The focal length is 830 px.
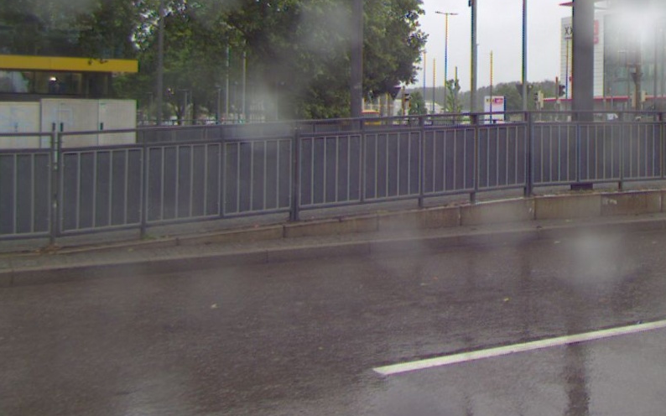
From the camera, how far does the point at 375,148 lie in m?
8.64

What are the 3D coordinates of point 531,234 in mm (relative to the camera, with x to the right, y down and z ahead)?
(2128, 287, 8761)

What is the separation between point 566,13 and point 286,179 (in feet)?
13.4

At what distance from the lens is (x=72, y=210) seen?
300 inches

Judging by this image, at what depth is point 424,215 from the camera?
882cm

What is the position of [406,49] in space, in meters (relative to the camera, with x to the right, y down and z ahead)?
(5.21, -10.88, 58.22)

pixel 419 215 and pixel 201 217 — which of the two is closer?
pixel 201 217

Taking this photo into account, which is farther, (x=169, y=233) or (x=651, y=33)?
(x=651, y=33)

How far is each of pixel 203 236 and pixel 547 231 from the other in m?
3.60

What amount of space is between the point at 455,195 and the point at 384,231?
3.68 ft

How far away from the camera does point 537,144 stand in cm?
945

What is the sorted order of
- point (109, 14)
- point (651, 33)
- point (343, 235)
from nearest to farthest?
point (343, 235) → point (651, 33) → point (109, 14)

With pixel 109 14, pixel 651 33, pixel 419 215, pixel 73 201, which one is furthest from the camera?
pixel 109 14

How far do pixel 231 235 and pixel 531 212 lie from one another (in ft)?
11.3

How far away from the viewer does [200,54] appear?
38812 mm

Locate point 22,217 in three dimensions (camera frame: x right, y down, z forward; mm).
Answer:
(-2554, 48, 7438)

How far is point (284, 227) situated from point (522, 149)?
2974mm

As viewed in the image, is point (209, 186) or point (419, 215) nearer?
point (209, 186)

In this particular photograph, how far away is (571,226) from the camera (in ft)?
29.4

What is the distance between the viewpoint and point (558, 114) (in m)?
9.57

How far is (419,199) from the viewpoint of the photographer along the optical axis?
883cm

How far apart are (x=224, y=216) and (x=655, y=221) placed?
5.00m

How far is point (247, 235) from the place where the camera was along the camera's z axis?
26.2 ft
